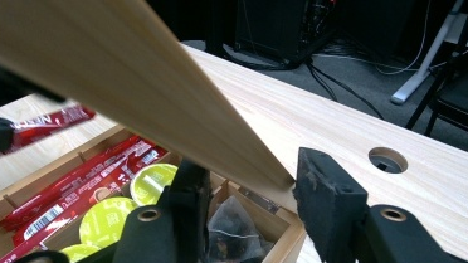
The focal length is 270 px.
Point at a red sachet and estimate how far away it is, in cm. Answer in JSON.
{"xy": [37, 128], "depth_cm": 24.5}
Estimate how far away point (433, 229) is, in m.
0.296
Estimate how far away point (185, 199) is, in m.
0.073
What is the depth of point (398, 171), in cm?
36.0
